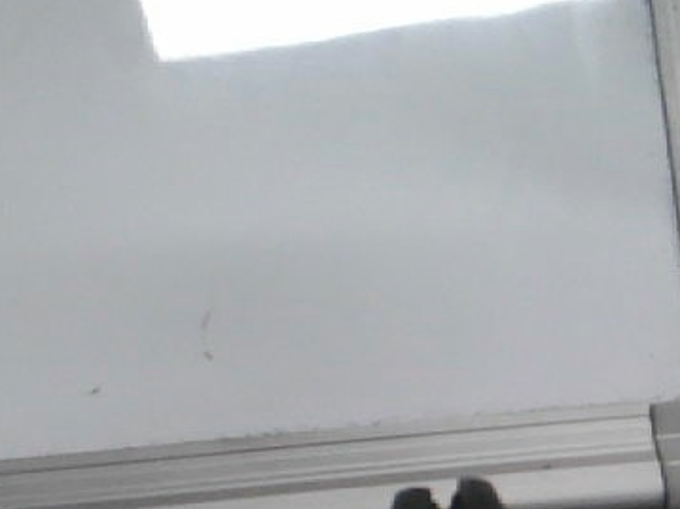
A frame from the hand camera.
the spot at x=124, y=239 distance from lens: 19 centimeters
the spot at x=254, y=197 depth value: 19 centimeters
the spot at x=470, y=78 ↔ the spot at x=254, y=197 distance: 5 centimeters
